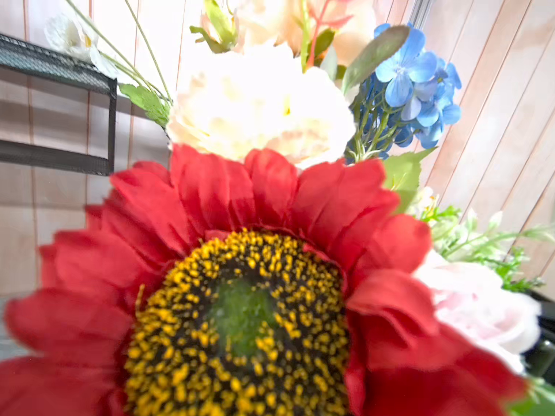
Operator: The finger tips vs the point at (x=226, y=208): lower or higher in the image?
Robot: lower
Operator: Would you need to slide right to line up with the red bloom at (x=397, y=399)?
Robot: yes
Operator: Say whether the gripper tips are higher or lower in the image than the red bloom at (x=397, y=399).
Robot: higher
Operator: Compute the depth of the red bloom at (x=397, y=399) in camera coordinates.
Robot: 55 millimetres
